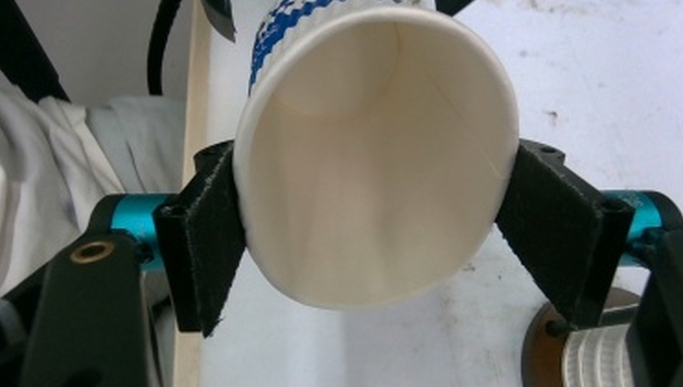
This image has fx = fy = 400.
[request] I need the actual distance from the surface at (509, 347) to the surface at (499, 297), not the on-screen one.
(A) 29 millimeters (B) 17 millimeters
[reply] A
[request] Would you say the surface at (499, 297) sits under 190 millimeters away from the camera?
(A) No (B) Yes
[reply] A
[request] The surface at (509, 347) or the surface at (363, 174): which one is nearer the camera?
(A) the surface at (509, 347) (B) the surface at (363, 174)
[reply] B
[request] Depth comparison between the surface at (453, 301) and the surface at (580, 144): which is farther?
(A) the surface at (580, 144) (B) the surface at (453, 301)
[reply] A
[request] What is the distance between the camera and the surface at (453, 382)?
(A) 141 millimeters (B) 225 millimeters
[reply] B
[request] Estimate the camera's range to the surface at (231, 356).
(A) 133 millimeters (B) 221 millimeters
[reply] B
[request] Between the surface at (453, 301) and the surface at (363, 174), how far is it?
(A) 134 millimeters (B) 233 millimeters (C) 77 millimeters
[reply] A
